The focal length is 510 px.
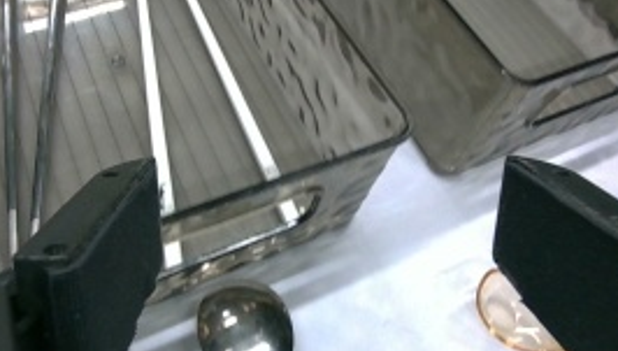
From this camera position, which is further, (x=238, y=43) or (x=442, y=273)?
(x=238, y=43)

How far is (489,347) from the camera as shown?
0.723 ft

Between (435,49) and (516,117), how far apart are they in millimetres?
47

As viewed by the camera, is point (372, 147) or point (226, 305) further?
point (226, 305)

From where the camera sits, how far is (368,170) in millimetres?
184

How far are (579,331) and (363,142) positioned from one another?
0.441 feet

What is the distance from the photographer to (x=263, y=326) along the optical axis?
19.6 cm

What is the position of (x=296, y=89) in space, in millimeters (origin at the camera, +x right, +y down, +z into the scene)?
(-6, -43, 252)

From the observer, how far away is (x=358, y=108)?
204 millimetres

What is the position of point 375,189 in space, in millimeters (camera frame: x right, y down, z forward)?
(33, 7, 251)

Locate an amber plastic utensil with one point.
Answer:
[514,314]

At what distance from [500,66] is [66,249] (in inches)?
7.01

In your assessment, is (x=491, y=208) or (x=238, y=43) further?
(x=238, y=43)

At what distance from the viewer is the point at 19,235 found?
0.21 meters

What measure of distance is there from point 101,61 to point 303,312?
0.17 metres

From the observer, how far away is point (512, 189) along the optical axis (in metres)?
0.10

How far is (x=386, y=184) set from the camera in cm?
25.4

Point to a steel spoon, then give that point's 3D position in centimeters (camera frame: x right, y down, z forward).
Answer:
(247, 333), at (-2.3, 6.0, 19.2)

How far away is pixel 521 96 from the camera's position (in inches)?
8.05
